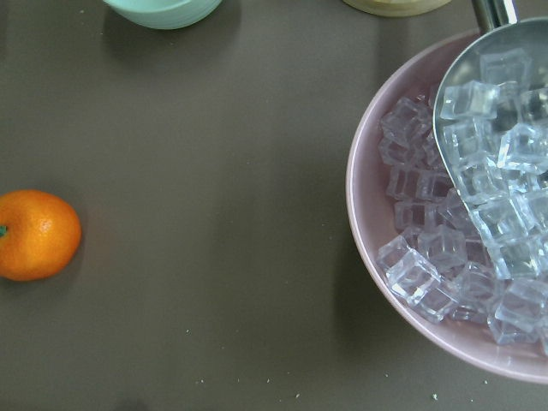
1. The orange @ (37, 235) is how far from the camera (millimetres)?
around 292mm
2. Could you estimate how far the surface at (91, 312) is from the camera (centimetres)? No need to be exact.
around 33cm
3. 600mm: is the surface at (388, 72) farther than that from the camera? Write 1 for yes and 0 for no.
0
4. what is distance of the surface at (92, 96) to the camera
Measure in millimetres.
around 374mm
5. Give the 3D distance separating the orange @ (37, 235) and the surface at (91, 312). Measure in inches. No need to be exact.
around 3in
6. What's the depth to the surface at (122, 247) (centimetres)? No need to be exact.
around 34cm
